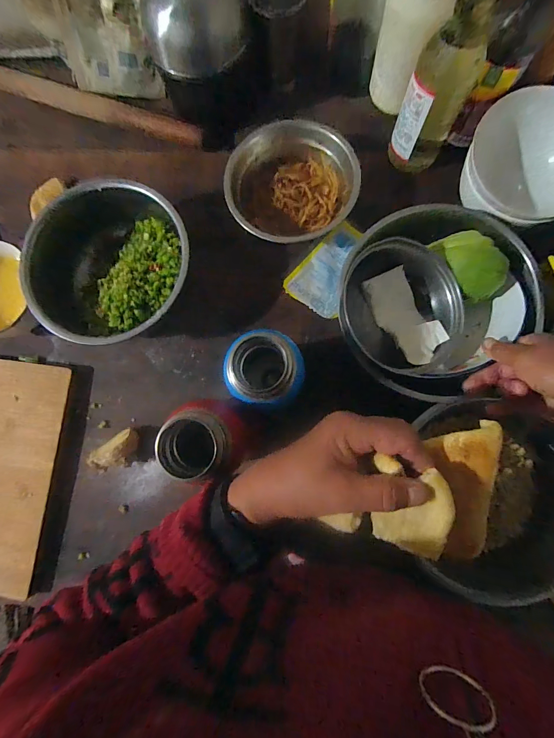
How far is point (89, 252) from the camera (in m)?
0.395
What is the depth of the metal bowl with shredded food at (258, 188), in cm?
44.7
